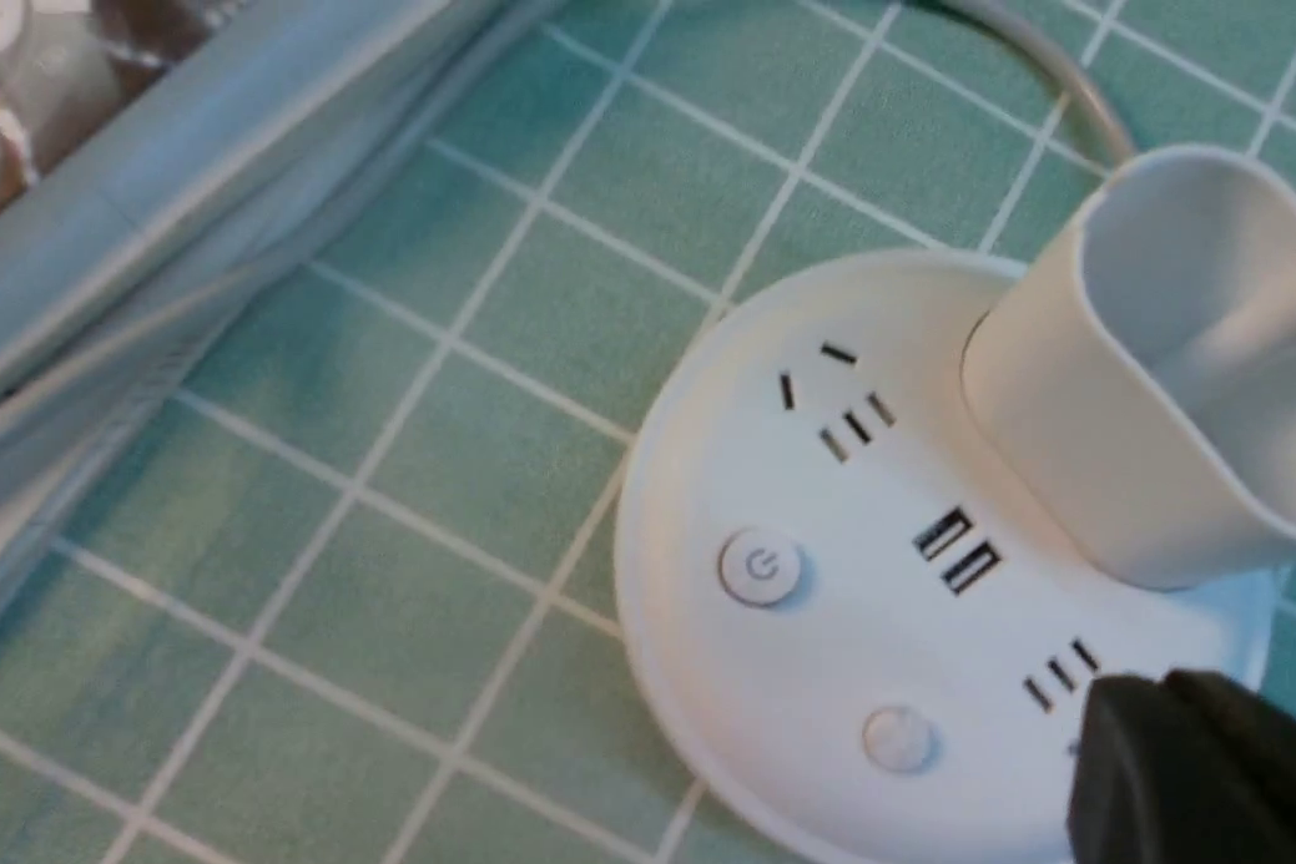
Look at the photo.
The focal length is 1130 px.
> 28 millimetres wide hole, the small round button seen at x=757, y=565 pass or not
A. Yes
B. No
A
